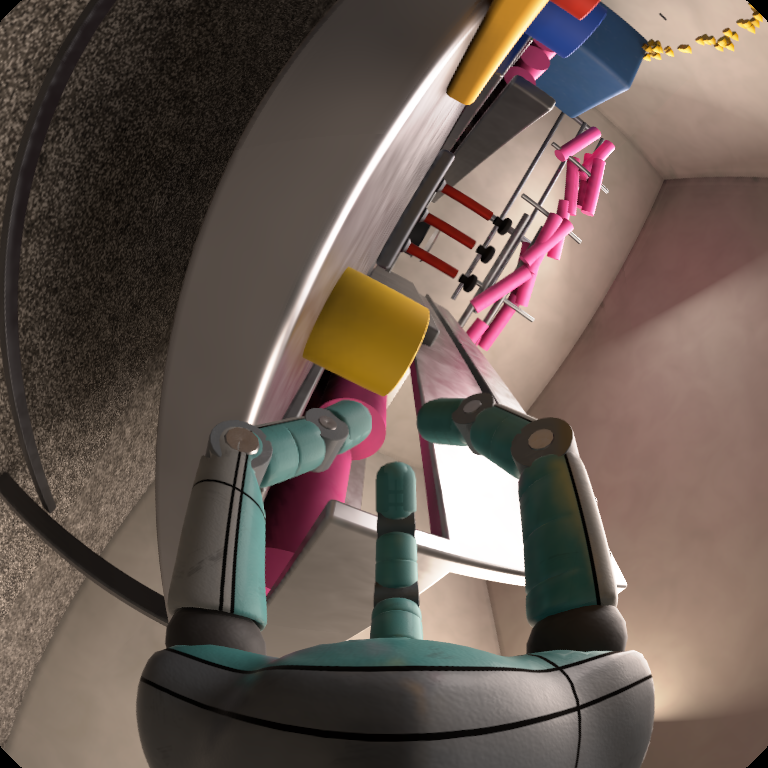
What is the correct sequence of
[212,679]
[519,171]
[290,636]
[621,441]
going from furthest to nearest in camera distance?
[519,171] > [621,441] > [290,636] > [212,679]

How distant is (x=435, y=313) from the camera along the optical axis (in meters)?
1.447

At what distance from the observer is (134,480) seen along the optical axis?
1478 mm

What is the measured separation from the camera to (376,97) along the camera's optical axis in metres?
0.085

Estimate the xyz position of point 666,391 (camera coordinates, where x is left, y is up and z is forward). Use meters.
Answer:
(-2.089, -0.055, 1.700)

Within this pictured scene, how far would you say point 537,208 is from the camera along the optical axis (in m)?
1.738

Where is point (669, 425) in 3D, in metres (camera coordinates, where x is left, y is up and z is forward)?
(-1.998, -0.290, 1.581)

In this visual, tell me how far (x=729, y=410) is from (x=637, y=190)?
2.550 m

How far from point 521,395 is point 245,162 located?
353.1 cm

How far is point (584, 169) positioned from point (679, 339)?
146.4 centimetres

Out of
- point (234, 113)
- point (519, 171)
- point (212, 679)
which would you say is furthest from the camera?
point (519, 171)

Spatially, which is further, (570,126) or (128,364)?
(570,126)

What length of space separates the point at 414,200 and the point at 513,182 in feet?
8.944

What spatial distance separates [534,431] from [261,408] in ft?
0.405

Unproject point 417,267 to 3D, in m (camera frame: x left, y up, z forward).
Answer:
(-0.302, 1.051, 2.730)

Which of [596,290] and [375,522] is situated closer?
[375,522]

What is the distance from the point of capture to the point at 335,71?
7.9 centimetres

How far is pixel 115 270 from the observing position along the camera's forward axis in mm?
752

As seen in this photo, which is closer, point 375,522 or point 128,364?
point 375,522

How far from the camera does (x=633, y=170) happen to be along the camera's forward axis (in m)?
2.099

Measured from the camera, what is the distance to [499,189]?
237.9 centimetres

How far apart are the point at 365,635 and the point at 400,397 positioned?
89.10 inches

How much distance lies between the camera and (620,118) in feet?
5.705
